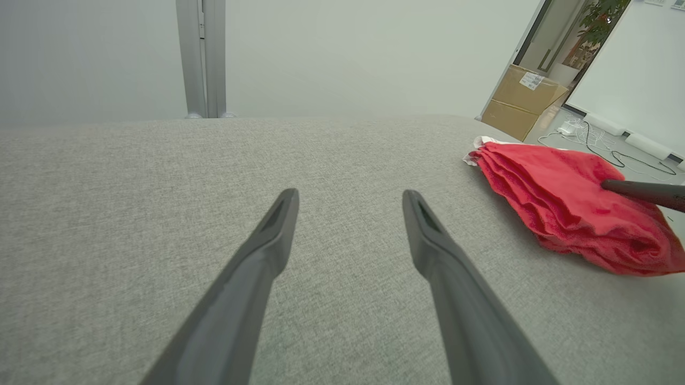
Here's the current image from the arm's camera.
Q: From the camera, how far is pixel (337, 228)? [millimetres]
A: 181 mm
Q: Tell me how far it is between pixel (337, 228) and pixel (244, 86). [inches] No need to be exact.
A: 20 in
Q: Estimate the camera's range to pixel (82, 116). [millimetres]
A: 448 mm
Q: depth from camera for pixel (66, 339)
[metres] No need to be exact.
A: 0.10 m
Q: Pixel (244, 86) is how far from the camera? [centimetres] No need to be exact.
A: 56 cm
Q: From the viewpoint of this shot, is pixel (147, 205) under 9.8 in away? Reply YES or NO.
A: YES
